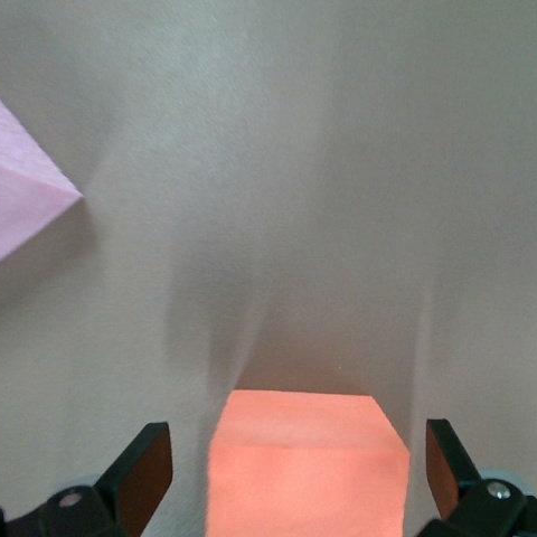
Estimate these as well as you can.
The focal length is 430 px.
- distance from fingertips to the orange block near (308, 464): 3.9 cm.
